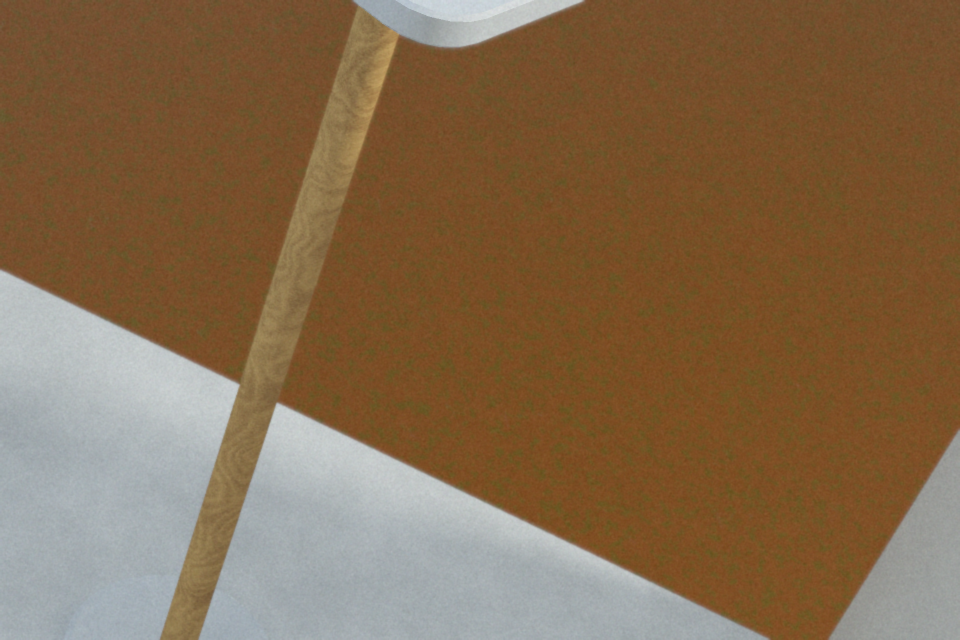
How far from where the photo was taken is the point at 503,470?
6.487 feet

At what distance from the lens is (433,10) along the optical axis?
0.41 m

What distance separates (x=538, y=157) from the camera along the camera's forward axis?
2385mm

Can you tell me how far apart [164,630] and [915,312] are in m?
1.86

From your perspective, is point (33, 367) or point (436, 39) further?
point (33, 367)

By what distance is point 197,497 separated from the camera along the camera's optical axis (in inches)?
27.10

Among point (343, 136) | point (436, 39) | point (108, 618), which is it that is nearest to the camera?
point (436, 39)

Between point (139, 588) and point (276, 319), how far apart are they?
144mm

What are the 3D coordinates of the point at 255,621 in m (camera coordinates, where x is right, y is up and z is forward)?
(-0.069, -0.093, 0.646)

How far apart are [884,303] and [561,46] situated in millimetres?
521

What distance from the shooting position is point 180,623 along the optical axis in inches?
24.02

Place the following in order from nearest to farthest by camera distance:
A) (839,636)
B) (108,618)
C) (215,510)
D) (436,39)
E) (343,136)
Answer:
(436,39)
(343,136)
(215,510)
(108,618)
(839,636)

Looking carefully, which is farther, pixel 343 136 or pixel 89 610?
pixel 89 610

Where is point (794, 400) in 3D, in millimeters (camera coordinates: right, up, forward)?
(329, -84, 2192)

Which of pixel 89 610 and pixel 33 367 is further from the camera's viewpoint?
pixel 33 367

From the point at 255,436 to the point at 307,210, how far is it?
0.255 feet

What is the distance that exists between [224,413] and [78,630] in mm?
120

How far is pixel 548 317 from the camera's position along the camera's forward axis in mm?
2172

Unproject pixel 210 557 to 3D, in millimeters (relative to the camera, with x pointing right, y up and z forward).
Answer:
(-76, -67, 592)

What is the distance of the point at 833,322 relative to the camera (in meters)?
2.32

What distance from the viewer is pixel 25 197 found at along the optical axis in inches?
81.28

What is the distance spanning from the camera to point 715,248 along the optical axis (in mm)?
2356
